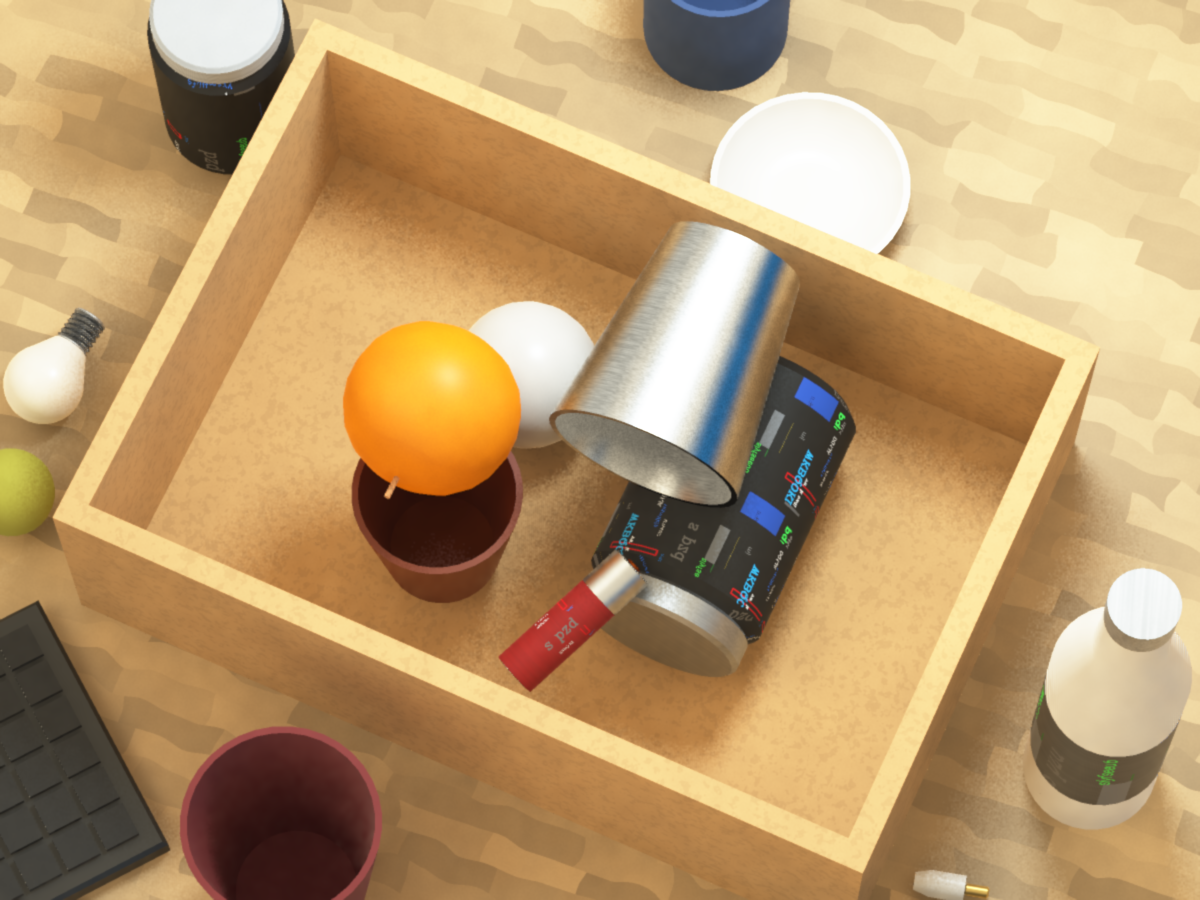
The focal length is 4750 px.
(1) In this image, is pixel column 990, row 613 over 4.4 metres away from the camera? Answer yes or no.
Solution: No
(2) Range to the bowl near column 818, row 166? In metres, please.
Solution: 2.23
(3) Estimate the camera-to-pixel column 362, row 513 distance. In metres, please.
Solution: 2.10
